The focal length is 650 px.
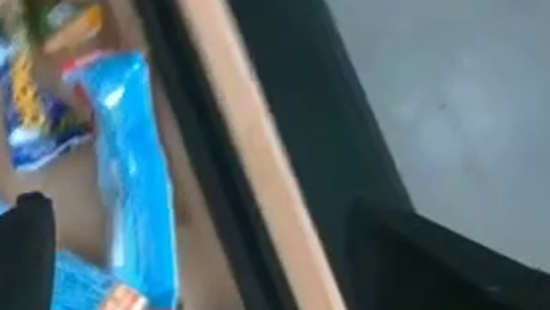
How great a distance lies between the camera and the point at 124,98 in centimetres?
27.4

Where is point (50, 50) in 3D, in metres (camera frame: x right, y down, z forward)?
(-0.101, -0.047, 0.278)

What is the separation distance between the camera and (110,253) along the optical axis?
0.27m

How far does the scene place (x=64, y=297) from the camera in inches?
10.12

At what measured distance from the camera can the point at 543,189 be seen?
4.218ft

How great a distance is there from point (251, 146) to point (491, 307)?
0.23m

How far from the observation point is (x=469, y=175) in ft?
4.12

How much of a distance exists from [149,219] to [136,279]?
0.083ft

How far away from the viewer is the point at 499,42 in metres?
1.31

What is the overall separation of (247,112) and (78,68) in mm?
80

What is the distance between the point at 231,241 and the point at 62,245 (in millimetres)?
75

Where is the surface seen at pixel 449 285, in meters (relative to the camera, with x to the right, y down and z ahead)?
(0.020, 0.015, 0.083)

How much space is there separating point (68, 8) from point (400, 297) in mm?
228

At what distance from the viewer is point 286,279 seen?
0.957 ft

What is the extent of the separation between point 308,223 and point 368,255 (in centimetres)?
20.5

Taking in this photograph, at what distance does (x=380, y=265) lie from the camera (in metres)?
0.10

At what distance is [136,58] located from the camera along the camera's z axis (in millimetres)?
281

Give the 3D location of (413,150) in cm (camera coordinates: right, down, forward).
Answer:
(24.2, -1.2, 123.9)
